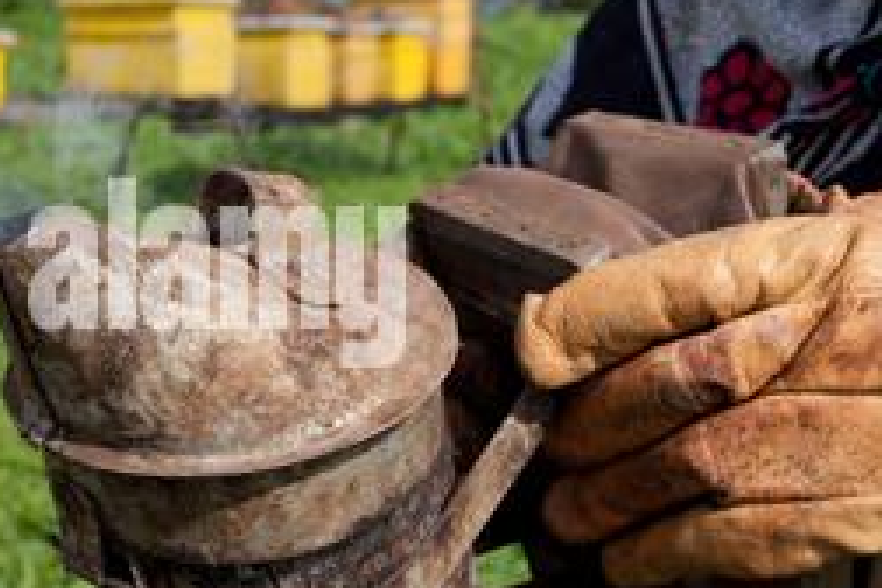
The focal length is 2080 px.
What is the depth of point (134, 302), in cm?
53.4
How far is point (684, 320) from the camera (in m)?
0.598
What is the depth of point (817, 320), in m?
0.598
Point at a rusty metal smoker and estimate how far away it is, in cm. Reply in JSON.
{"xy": [344, 502], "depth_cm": 56.0}
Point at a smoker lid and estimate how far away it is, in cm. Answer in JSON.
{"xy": [215, 369], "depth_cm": 53.6}
